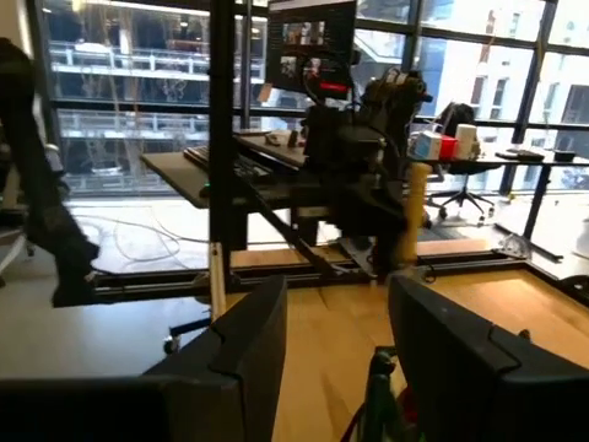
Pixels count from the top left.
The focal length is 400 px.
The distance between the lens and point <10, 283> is 2249 mm.
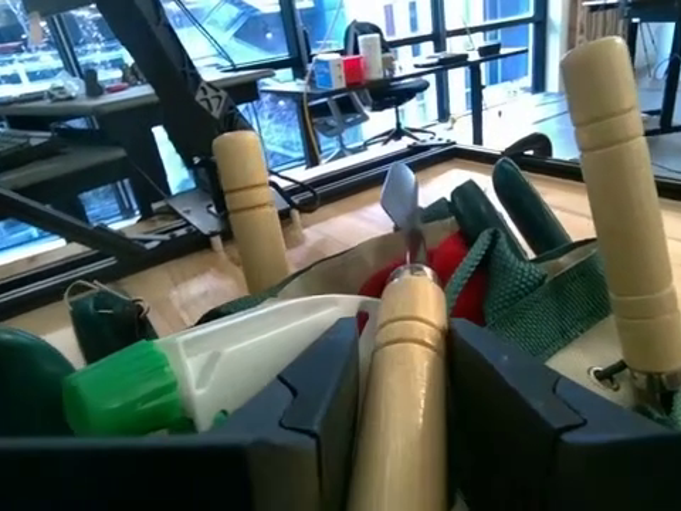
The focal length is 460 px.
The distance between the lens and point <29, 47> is 2751 mm.
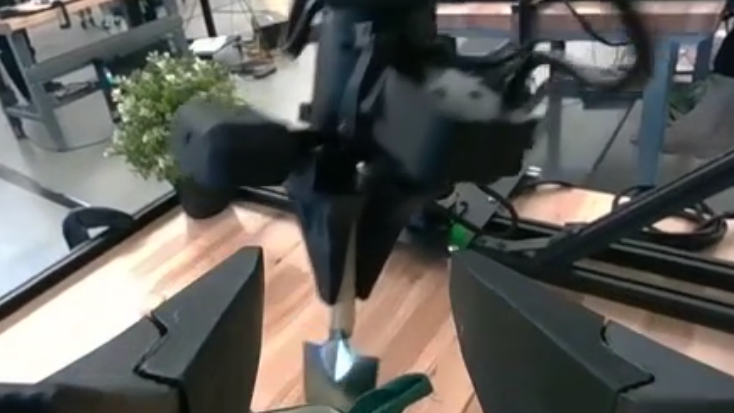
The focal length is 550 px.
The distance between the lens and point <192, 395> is 62 mm.
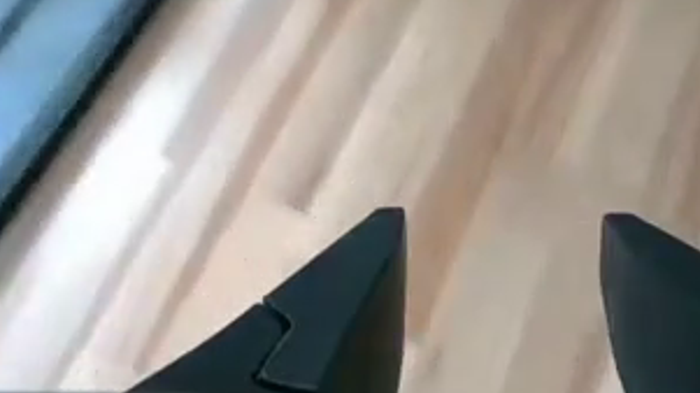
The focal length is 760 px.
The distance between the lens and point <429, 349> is 377 mm.
